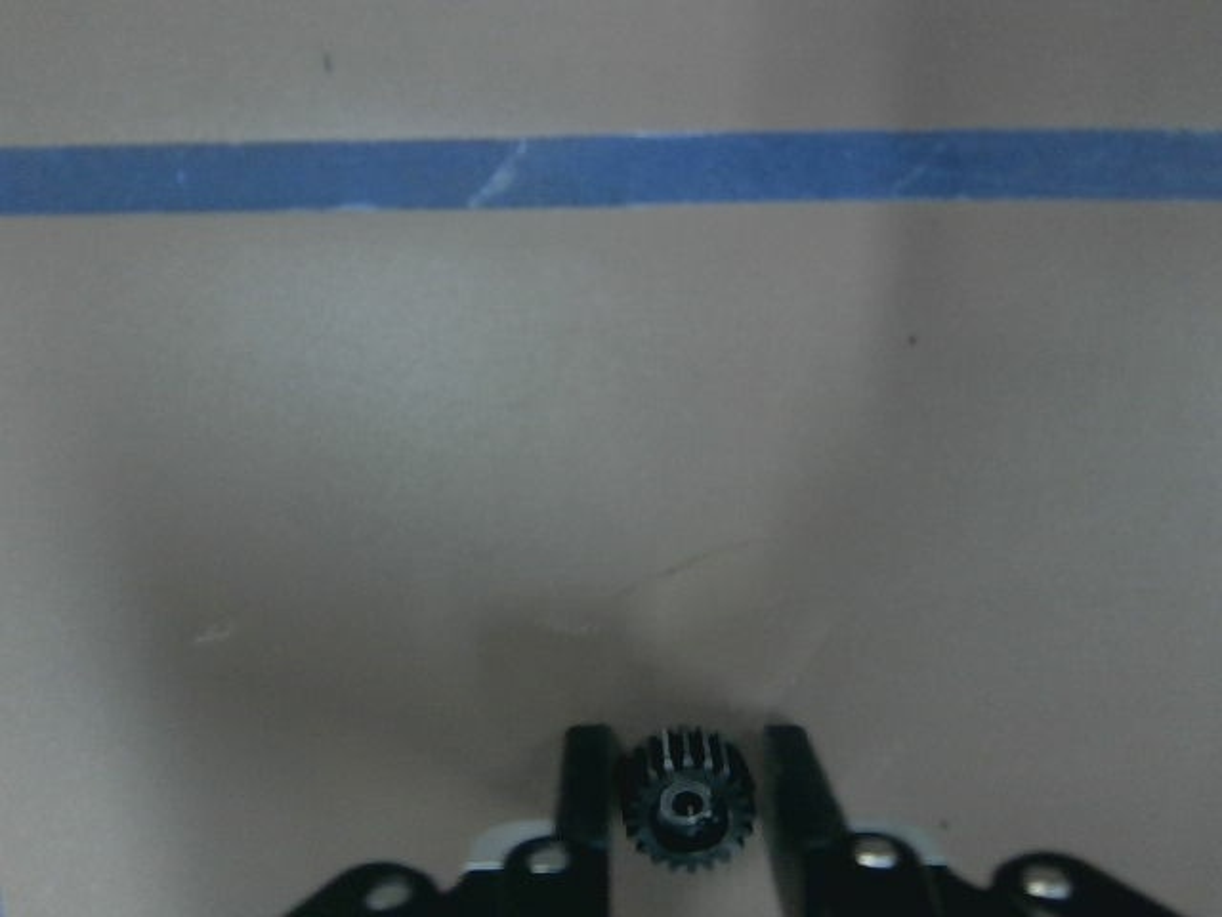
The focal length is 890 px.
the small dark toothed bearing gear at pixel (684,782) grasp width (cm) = 2
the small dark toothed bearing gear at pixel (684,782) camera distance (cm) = 15
